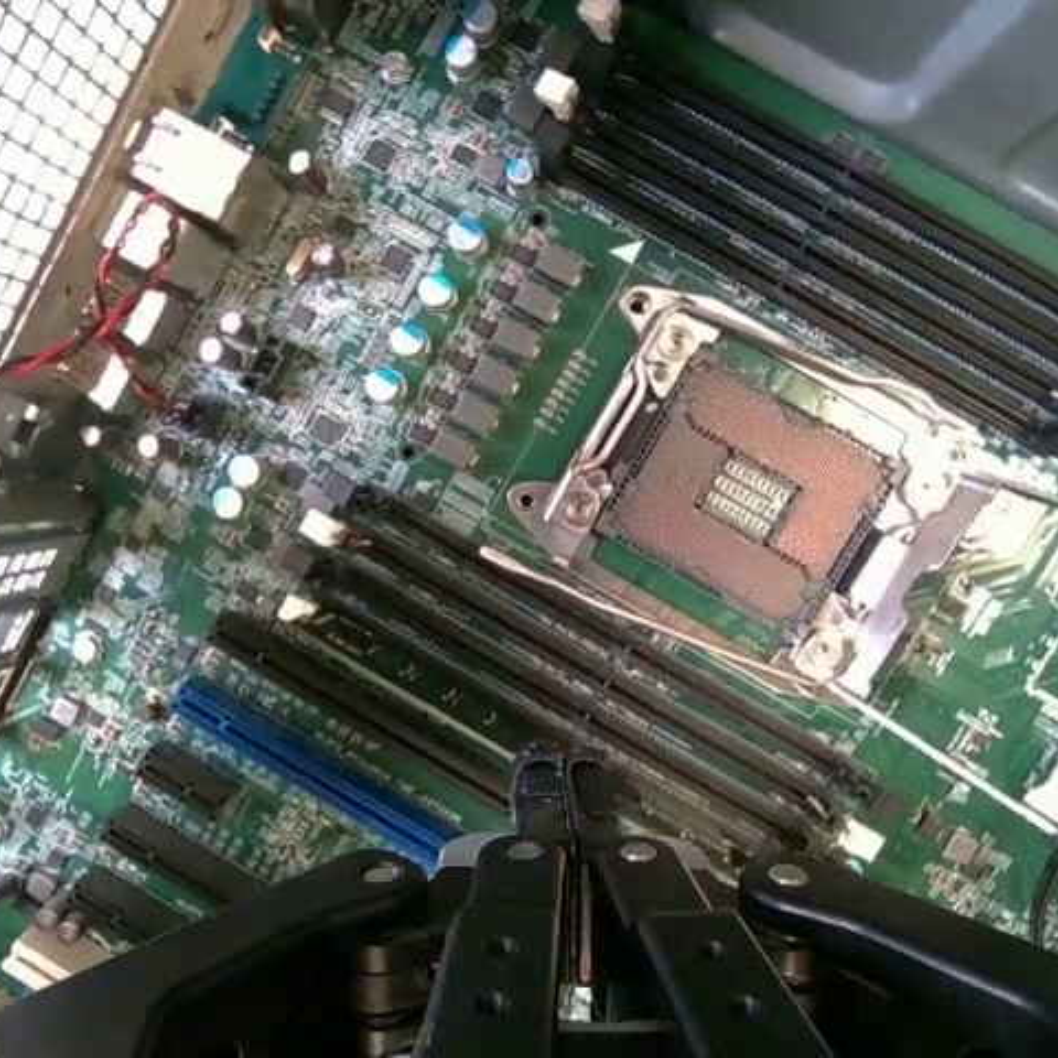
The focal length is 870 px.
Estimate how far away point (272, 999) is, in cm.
8.7
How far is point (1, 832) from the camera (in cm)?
23.5
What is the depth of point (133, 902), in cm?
23.0
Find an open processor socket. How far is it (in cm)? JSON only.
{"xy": [757, 492], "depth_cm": 21.5}
